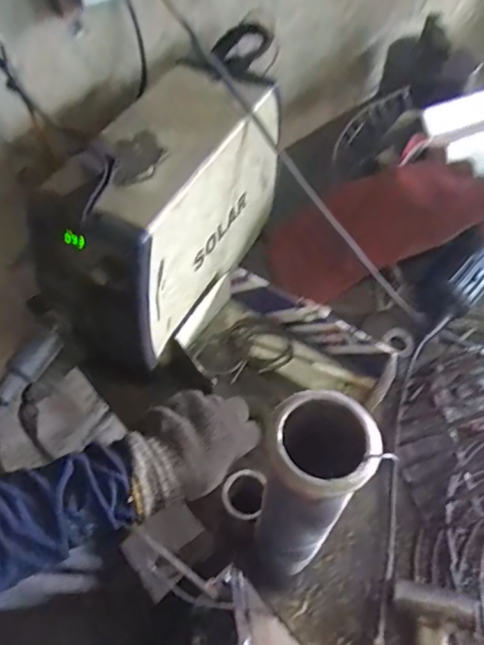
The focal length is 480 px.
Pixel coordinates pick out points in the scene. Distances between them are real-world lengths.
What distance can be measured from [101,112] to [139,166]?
172mm

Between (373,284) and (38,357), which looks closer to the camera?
(38,357)

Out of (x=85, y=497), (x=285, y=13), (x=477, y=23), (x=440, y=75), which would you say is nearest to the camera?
(x=85, y=497)

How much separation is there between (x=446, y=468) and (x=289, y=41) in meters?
0.661

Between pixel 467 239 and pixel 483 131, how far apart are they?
21.4cm

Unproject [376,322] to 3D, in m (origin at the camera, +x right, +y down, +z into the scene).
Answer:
(0.173, 0.000, 0.619)

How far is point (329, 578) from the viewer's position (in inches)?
18.49

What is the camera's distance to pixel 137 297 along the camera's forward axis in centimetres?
46.5

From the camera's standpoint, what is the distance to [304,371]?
608mm

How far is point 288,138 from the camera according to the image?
3.005ft

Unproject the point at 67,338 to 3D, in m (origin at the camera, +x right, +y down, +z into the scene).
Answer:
(-0.190, 0.018, 0.523)

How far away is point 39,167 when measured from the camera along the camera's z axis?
2.024 feet

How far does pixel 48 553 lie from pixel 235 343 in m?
0.314

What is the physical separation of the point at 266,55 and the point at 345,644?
26.77 inches

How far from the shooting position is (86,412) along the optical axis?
100.8 cm

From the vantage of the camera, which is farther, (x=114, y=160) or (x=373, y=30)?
(x=373, y=30)

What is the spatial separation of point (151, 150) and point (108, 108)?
0.552ft

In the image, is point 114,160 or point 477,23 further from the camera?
point 477,23

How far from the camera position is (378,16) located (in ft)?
2.875

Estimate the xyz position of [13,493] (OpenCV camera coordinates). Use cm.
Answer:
(-18.6, 13.9, 39.1)

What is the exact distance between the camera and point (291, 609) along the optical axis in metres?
0.453

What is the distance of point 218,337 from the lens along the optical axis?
2.059 ft

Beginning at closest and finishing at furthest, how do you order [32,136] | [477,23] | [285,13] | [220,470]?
[220,470], [32,136], [285,13], [477,23]
